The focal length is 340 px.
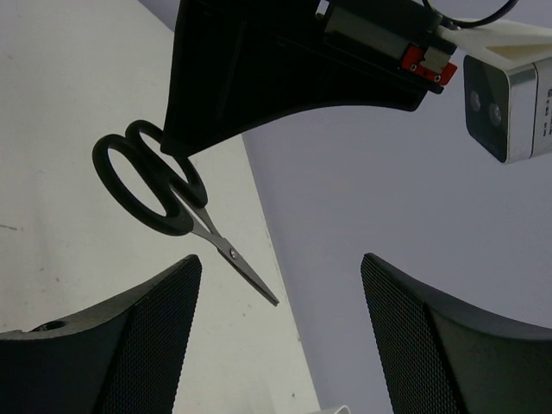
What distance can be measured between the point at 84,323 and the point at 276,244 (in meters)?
0.737

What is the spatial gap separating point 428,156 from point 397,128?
9.1 cm

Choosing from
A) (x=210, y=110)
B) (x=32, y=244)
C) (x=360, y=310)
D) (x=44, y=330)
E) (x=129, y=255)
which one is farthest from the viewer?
(x=360, y=310)

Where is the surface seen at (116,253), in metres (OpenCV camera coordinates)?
(-0.175, 0.043, 0.353)

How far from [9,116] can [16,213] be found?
0.306 ft

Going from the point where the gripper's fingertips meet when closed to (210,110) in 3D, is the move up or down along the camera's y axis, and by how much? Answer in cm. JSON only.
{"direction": "up", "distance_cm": 6.3}

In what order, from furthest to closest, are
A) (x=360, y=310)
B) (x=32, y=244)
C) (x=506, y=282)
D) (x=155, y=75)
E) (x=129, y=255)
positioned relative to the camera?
(x=360, y=310) > (x=506, y=282) > (x=155, y=75) > (x=129, y=255) > (x=32, y=244)

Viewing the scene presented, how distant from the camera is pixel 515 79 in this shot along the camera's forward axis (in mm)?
120

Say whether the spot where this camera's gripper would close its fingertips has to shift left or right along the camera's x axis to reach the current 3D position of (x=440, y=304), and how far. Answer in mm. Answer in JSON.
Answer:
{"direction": "right", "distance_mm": 42}

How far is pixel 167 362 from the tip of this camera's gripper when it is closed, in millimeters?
63

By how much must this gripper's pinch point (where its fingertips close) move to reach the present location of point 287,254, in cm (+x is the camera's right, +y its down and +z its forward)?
(1.3, 8.2, 64.7)

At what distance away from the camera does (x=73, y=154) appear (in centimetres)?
34.7

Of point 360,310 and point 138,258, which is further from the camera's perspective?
point 360,310

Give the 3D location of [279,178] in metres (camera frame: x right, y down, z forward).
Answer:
(-0.009, -0.081, 0.826)

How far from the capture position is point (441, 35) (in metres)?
0.115

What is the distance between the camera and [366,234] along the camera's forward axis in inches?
28.89

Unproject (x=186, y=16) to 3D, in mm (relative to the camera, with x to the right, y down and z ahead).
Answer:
(-36, -73, 125)

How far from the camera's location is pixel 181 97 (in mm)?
149

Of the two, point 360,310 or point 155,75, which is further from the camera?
point 360,310

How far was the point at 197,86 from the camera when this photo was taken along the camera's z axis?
14.5cm

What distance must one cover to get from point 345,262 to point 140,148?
0.644m

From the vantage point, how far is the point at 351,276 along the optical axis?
73.7 centimetres

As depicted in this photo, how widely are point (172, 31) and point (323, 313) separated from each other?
669 millimetres

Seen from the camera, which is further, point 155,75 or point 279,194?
point 279,194

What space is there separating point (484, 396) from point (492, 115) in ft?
0.384

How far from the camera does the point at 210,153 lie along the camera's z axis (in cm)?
63.8

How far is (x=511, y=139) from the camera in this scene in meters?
0.135
